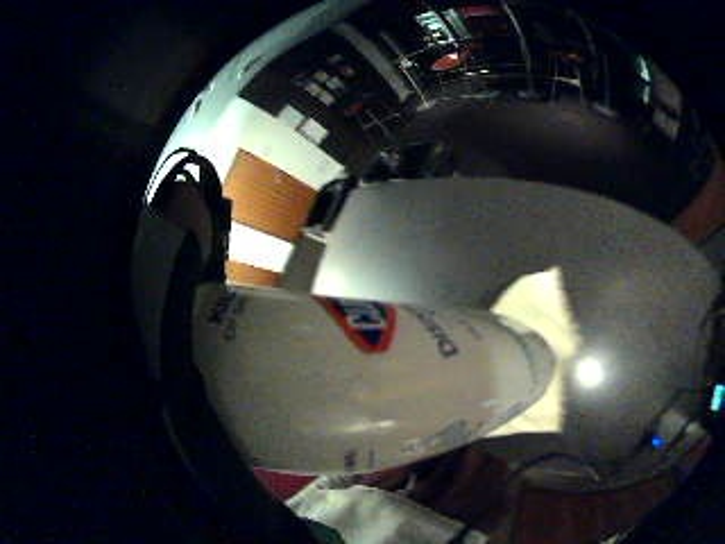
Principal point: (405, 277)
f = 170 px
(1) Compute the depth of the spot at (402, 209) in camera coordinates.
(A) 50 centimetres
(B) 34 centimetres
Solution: (A) 50 centimetres
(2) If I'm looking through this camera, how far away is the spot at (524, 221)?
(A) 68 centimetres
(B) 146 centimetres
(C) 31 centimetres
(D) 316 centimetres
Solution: (C) 31 centimetres
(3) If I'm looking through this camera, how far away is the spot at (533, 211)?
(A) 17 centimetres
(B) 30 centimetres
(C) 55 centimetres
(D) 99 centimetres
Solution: (B) 30 centimetres
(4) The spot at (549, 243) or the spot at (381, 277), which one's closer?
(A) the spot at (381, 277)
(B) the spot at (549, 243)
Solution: (B) the spot at (549, 243)
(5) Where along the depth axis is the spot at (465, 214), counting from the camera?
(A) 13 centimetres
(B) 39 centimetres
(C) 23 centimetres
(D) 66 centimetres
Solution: (B) 39 centimetres
